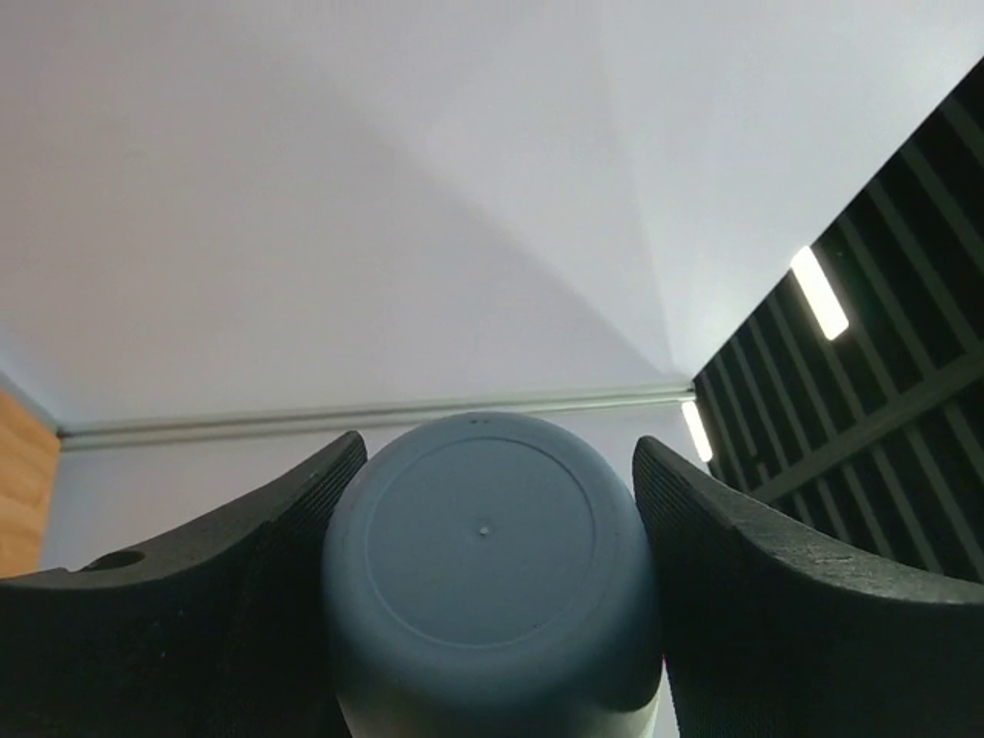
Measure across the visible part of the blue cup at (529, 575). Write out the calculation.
Real size ≈ 5.4 cm
Edges: (323, 575), (652, 575)
Apparent size = 652 − 323 = 329 px
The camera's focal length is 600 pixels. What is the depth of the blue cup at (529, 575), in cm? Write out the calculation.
Distance = focal length × real size / apparent size = 600 × 5.4 / 329 = 9.8 cm
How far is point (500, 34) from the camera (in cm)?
42.6
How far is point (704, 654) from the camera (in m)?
0.101
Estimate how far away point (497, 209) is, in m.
0.584
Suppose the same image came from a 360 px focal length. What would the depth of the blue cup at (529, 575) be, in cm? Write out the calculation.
Distance = focal length × real size / apparent size = 360 × 5.4 / 329 = 5.9 cm
